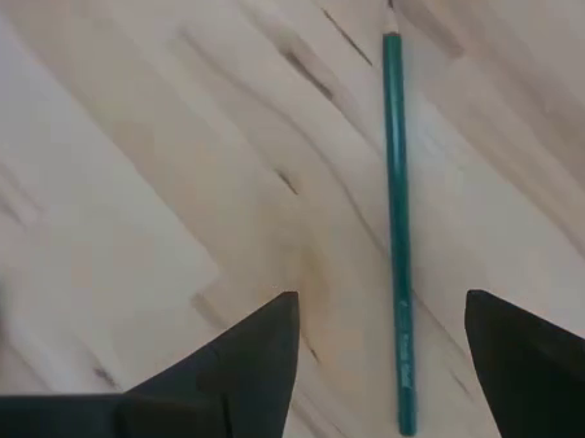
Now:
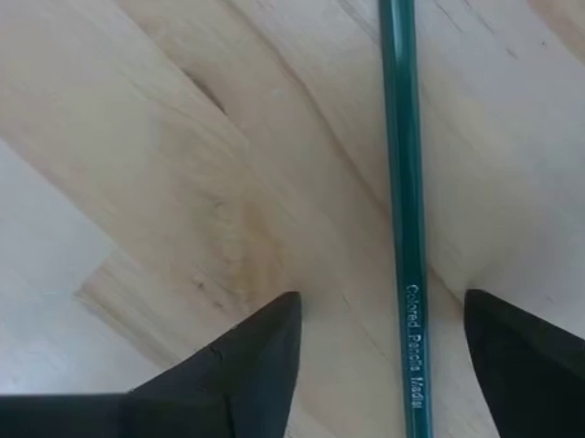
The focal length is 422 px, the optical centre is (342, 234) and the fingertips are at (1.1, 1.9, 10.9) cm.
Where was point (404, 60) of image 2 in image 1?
[400, 173]
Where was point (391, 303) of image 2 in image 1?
[388, 314]
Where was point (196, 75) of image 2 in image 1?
[281, 172]
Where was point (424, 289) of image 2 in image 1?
[410, 305]
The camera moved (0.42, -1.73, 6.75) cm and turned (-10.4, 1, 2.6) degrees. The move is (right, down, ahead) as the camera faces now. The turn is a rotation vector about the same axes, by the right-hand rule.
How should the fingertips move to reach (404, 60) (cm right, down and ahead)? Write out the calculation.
In image 1: (400, 173)
Lens distortion: small, but the point shifts too little to triangulate reliably
Depth by eye ~ 9.1 cm
Right of the camera = (x - centre x) * depth / focal length = (404 - 342) * 9.1 / 422 = 1.3 cm
Down from the camera = (y - centre y) * depth / focal length = (60 - 234) * 9.1 / 422 = -3.8 cm
From the fingertips = (right, down, depth) - fingertips = (1.3, -3.8, 9.1) - (1.1, 1.9, 10.9) = (0.2, -5.7, -1.8) cm
If I closed now, would that point be between the fingertips? no
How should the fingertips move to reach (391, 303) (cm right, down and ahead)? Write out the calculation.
In image 1: (388, 314)
Lens distortion: small
Without the rotation = (388, 314) rotated by (10.4, -1, -2.6) degrees = (382, 234)
Disparity in y = 234 - 303 = -69 px
Pixels from centre = 234 - 234 = 0 px
Depth = (focal length * move down - pixels from centre * move ahead) / disparity = (422 * (-1.73) - 0 * 6.75) / (-69) = (-730.06 - 0) / (-69) = -730.06 / (-69) = 10.6 cm
Right of the camera = (x - centre x) * depth / focal length = (391 - 342) * 10.6 / 422 = 1.2 cm
Down from the camera = (y - centre y) * depth / focal length = (303 - 234) * 10.6 / 422 = 1.7 cm
From the fingertips = (right, down, depth) - fingertips = (1.2, 1.7, 10.6) - (1.1, 1.9, 10.9) = (0.1, -0.2, -0.3) cm
If I closed now, would that point be between the fingertips? yes
